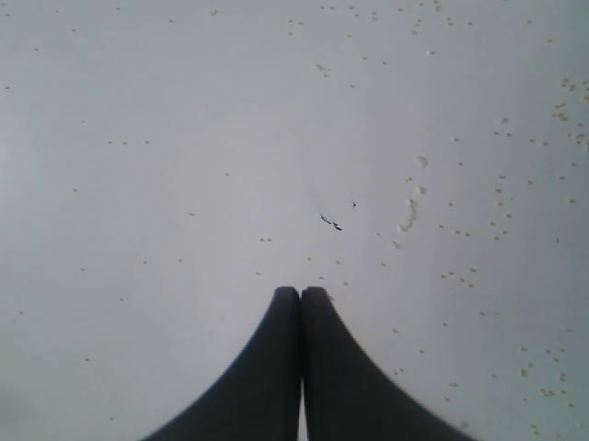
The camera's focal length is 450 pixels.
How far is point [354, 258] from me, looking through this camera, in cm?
It's about 25.2 cm away.

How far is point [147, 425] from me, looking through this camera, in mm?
Roughly 274 mm from the viewpoint.

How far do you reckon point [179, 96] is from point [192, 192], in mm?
About 60 mm apart.

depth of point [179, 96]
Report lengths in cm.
The depth is 27.8 cm.

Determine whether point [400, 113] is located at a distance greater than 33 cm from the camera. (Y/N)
N

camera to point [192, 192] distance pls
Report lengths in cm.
27.4 cm.

